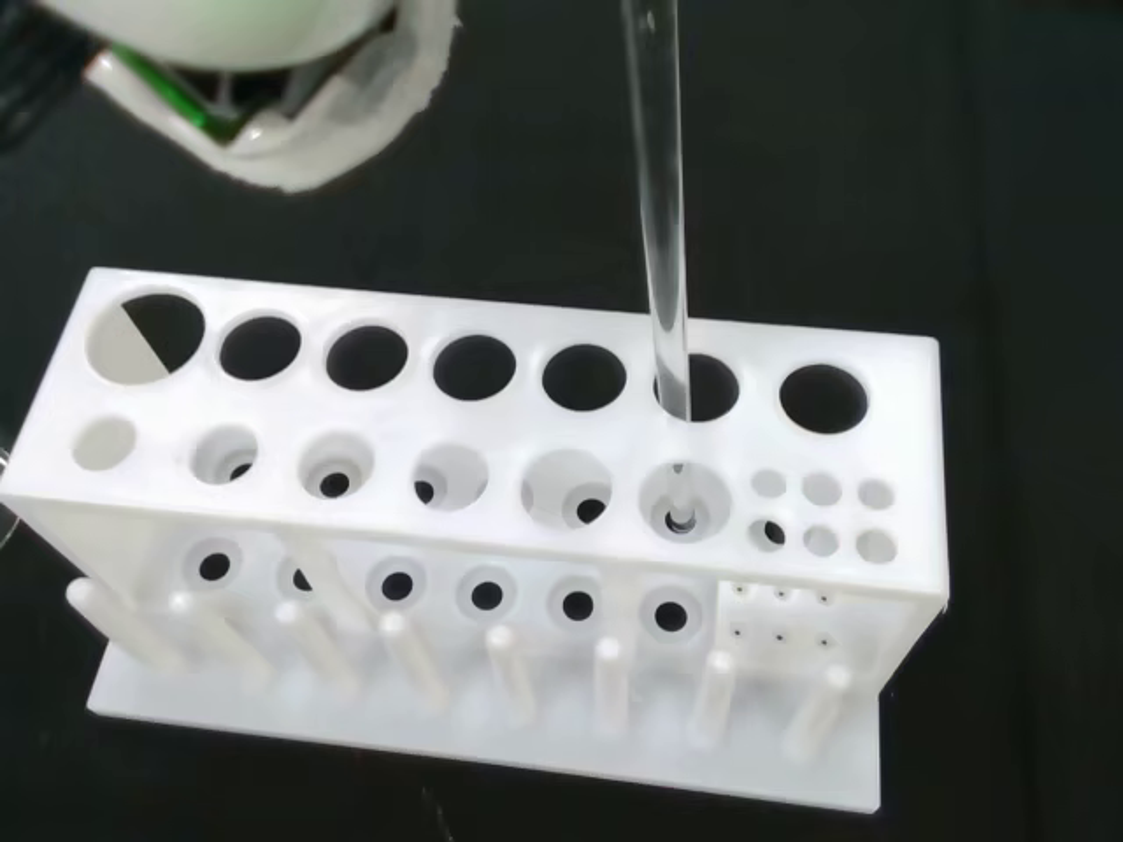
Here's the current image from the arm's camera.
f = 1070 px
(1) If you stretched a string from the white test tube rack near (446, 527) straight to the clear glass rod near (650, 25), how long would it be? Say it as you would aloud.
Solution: One hundred thirty-three millimetres
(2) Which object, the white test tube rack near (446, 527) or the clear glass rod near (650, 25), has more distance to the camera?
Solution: The white test tube rack
